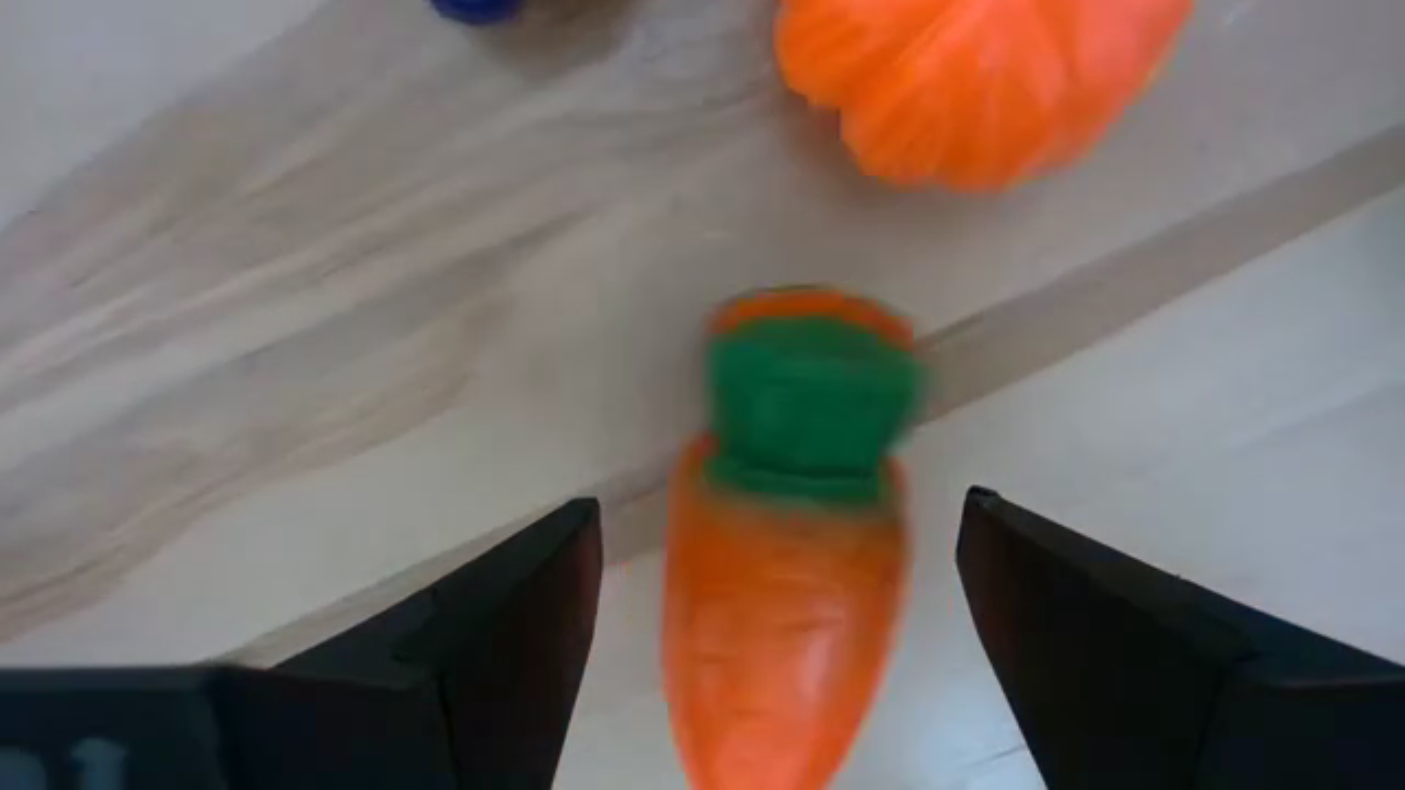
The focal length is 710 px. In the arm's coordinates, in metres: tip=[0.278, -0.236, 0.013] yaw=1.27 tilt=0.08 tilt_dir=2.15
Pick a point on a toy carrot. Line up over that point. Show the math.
Toy carrot: pixel (787, 540)
Where the gripper would land: (775, 525)
Offset right in the picture ≈ 0.001 m
Offset up in the picture ≈ -0.001 m
Picture right, in the arm's axes = (cos(yaw), sin(yaw)) = (cos(1.27), sin(1.27)) = (0.296, 0.955)
Picture up, in the arm's axes = (-sin(yaw), cos(yaw)) = (-0.955, 0.296)
Move = offset right × picture right + offset up × picture up = 0.001 × (0.296, 0.955) + (-0.001) × (-0.955, 0.296) = (0.001, 0.001) m
Target = tip + move = (0.278, -0.236) + (0.001, 0.001) = (0.279, -0.235) m
Distance to move = √(0.001² + 0.001²) = 0.001 m
Lined up already (within 0.02 m)? 0.001 < 0.02, so yes
